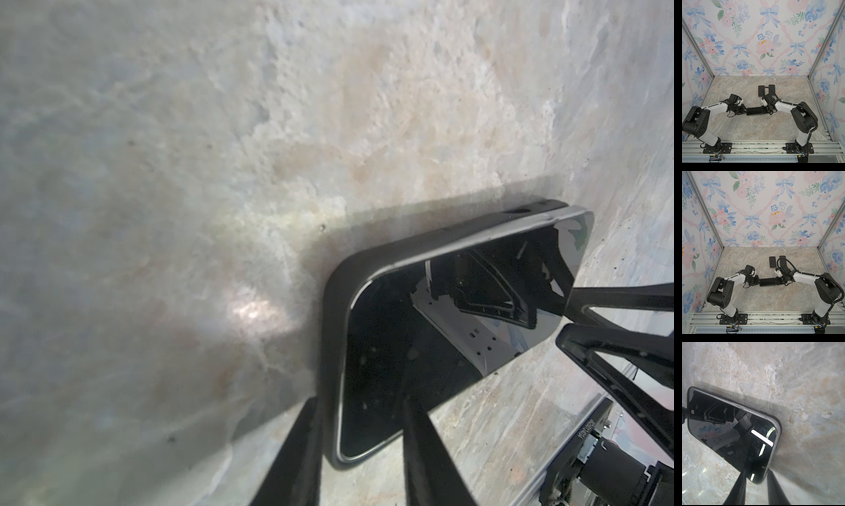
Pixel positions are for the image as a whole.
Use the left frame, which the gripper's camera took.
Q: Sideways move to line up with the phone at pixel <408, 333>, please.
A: Right by 1.6 cm.
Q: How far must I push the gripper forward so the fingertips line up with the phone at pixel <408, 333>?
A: 1.7 cm.
